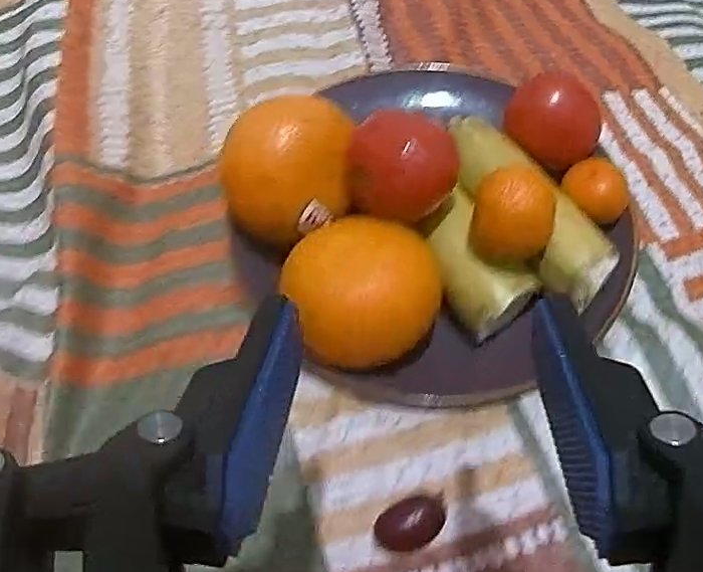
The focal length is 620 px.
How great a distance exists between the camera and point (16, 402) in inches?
9.36

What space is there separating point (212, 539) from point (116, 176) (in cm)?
26.8

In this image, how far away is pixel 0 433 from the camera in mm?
226

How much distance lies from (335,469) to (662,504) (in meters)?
0.180

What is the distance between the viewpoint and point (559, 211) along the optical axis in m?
0.254

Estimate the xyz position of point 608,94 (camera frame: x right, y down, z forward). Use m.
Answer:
(0.159, -0.114, 0.345)

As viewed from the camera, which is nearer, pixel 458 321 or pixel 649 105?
pixel 458 321

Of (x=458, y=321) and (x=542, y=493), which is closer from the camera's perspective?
(x=542, y=493)

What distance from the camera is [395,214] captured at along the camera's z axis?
0.244m

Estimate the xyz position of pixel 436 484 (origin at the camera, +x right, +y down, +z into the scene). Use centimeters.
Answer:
(3.1, 7.7, 22.9)

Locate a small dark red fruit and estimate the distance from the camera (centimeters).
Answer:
(408, 522), 20.9 centimeters

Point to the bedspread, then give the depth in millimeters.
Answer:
(217,26), 373 millimeters

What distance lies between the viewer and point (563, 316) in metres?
0.108

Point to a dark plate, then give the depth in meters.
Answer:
(418, 389), 0.244 meters

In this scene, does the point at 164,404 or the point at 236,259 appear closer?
the point at 164,404

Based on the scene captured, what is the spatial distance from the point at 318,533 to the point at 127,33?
0.312m

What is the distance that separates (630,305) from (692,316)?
0.033 m

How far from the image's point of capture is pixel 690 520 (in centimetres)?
6.1

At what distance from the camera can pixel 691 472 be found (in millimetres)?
67

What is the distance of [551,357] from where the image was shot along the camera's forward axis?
0.102m
